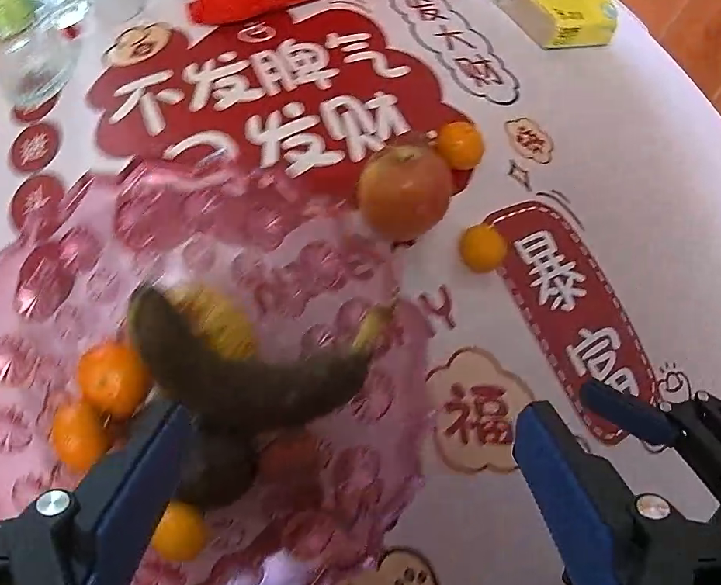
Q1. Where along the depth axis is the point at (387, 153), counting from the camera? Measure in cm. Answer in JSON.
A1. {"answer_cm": 32.4}

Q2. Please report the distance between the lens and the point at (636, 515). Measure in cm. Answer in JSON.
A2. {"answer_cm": 6.9}

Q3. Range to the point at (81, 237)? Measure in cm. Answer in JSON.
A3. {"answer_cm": 26.6}

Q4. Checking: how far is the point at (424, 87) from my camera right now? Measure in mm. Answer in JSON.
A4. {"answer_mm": 432}

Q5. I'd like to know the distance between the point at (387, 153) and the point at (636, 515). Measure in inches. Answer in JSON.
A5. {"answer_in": 11.5}

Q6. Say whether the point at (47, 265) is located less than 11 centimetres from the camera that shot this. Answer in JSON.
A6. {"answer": false}

